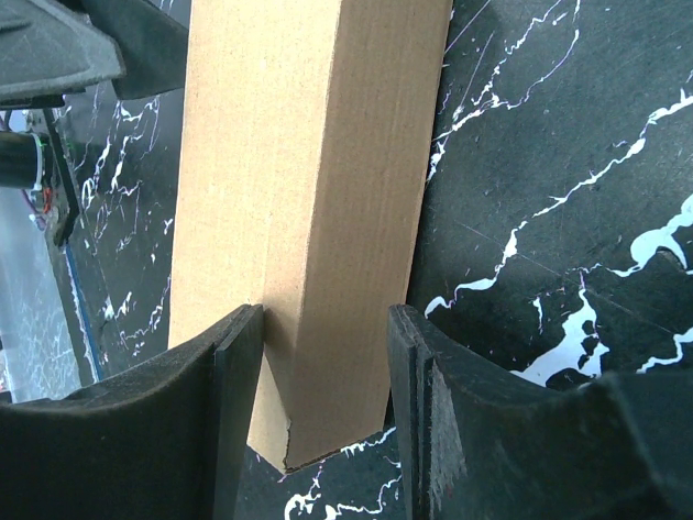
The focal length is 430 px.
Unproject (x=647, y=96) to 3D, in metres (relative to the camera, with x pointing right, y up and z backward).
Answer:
(0.082, 0.045, -0.117)

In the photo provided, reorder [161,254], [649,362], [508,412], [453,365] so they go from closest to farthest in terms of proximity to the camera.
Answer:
[508,412] < [453,365] < [649,362] < [161,254]

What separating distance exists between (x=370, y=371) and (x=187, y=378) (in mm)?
88

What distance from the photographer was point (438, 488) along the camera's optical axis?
0.291 feet

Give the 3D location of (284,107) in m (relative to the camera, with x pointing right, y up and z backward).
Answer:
(-0.020, 0.049, -0.138)

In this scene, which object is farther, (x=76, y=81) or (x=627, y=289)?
(x=76, y=81)

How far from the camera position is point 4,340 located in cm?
74.9

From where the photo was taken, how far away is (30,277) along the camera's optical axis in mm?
592

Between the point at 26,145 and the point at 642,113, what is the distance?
1.820 feet

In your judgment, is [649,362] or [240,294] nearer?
[649,362]

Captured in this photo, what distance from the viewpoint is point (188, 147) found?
0.18 metres

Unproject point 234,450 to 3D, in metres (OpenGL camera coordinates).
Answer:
(-0.029, -0.050, -0.112)

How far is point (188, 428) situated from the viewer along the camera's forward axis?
0.08 meters

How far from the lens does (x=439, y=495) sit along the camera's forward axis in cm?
8.8

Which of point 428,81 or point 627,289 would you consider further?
point 428,81

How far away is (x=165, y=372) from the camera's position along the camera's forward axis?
3.39 inches

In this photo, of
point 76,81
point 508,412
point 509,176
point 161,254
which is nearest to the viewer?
point 508,412

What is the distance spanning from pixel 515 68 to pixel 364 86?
52 millimetres

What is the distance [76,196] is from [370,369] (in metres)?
0.42

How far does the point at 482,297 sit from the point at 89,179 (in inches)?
16.03

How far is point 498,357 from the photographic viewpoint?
14.8cm

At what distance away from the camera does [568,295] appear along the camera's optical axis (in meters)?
0.13

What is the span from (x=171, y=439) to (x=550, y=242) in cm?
11.9
